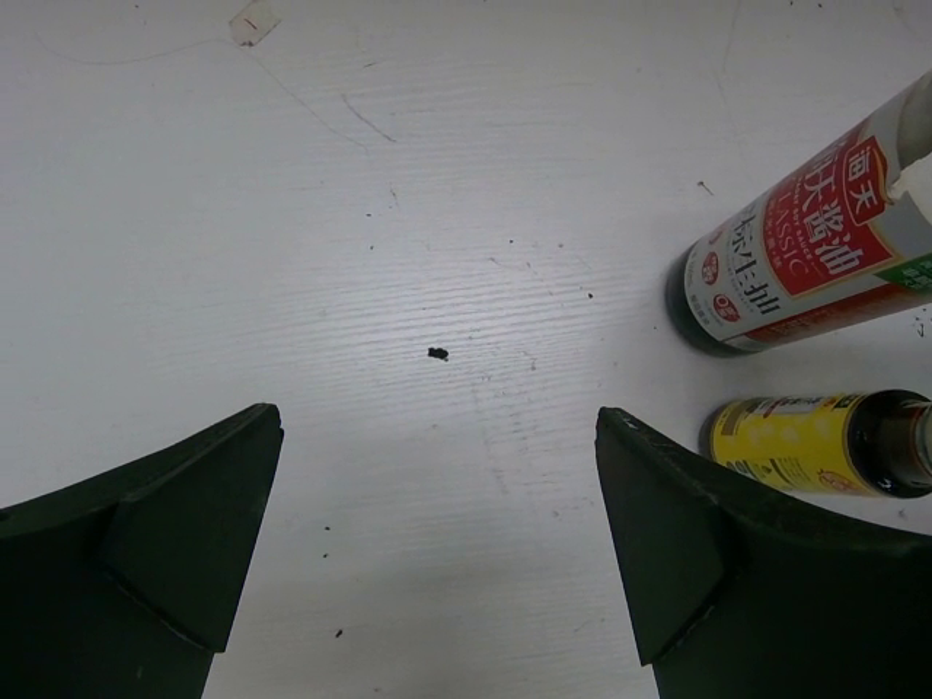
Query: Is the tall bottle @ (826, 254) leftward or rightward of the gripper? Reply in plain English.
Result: The tall bottle @ (826, 254) lies to the gripper's right.
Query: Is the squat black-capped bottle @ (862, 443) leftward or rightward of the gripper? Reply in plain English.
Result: The squat black-capped bottle @ (862, 443) lies to the gripper's right.
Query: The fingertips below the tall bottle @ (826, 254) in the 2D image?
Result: Yes.
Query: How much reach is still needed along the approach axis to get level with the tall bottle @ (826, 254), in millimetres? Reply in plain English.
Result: The approach depth from the fingertips to the tall bottle @ (826, 254) is about 62 millimetres.
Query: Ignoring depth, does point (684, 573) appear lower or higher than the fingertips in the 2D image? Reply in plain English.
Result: Point (684, 573) is lower in the 2D image.
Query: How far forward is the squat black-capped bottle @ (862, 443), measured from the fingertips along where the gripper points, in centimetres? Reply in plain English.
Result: In the gripper's forward direction, the gap from the tips to the squat black-capped bottle @ (862, 443) measures 1.6 centimetres.
